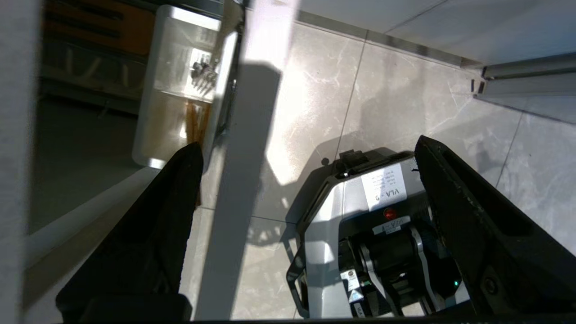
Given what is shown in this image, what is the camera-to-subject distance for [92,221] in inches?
8.44

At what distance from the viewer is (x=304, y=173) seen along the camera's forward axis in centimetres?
97.0

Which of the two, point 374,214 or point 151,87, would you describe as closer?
point 151,87

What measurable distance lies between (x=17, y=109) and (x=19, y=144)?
11 millimetres

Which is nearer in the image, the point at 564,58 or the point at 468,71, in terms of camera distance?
the point at 564,58

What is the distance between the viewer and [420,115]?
3.121 ft

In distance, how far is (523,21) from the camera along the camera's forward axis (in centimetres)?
53.6

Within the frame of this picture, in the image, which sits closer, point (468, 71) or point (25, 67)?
point (25, 67)

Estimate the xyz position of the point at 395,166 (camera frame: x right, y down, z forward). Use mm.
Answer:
(269, 1, 705)

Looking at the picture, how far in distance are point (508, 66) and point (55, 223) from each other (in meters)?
1.020

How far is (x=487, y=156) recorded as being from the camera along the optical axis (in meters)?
1.008

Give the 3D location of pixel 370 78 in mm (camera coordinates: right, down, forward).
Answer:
(272, -275, 921)

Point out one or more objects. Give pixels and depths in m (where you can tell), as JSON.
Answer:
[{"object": "fork", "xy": [203, 73]}, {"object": "white utensil cup", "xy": [180, 90], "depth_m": 0.361}]

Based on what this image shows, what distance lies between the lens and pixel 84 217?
207mm

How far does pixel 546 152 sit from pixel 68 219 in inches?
53.57

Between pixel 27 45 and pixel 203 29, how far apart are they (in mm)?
279

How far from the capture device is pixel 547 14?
0.493 meters

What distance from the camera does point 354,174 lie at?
2.345 ft
